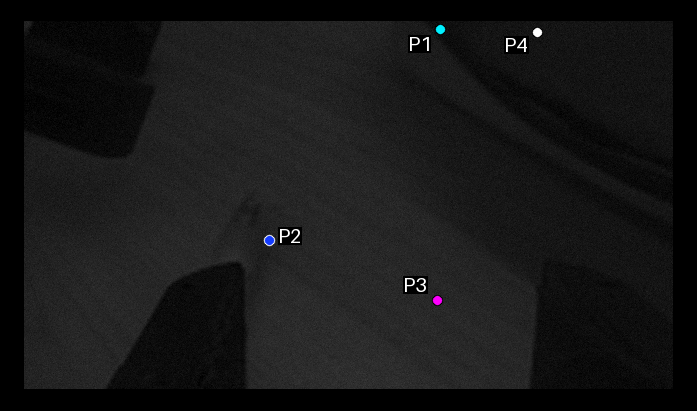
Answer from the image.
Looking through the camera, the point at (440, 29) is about 18cm away.
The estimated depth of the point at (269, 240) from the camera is 20cm.
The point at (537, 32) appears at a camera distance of 22cm.
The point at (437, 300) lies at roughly 17cm from the camera.
